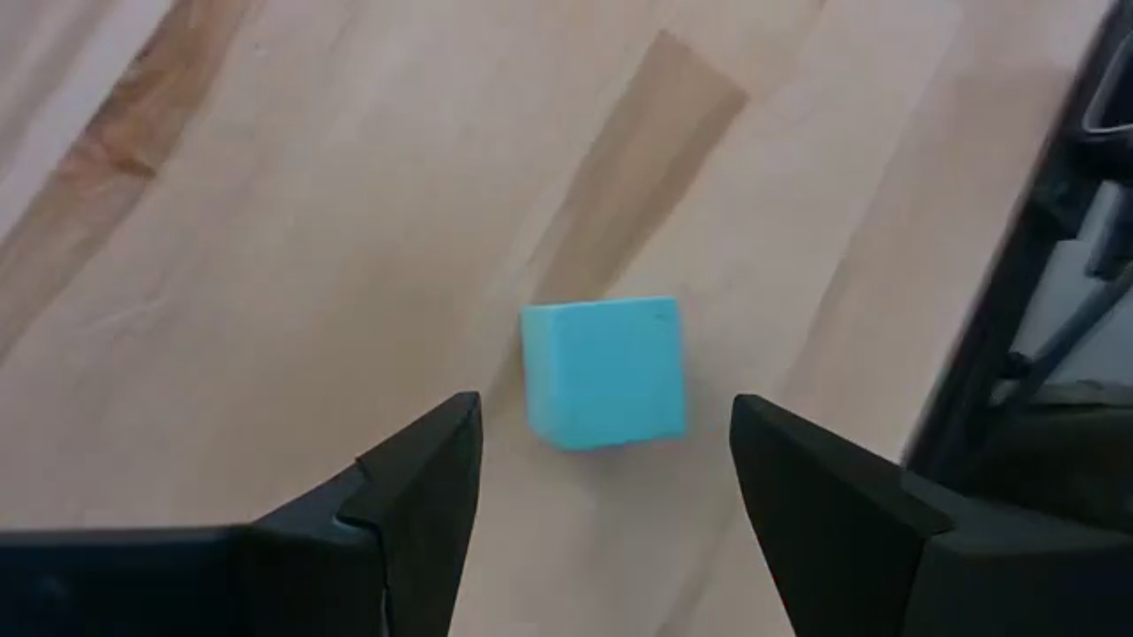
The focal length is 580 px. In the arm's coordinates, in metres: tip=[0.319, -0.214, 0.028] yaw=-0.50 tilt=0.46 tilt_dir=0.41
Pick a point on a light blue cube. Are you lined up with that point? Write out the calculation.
Light blue cube: pixel (602, 370)
Spot straight below the gripper: (597, 412)
Gap right in the image ≈ 0.001 m
Gap up in the image ≈ 0.009 m
Image right, in the arm's axes = (cos(yaw), sin(yaw)) = (cos(-0.50), sin(-0.50)) = (0.878, -0.479)
Image up, in the arm's axes = (-sin(yaw), cos(yaw)) = (0.479, 0.878)
Move = gap right × image right + gap up × image up = 0.001 × (0.878, -0.479) + 0.009 × (0.479, 0.878) = (0.005, 0.007) m
Target = tip + move = (0.319, -0.214) + (0.005, 0.007) = (0.324, -0.207) m
Length of the move = √(0.005² + 0.007²) = 0.009 m
Lined up (within 0.02 m)? 0.009 < 0.02, so yes
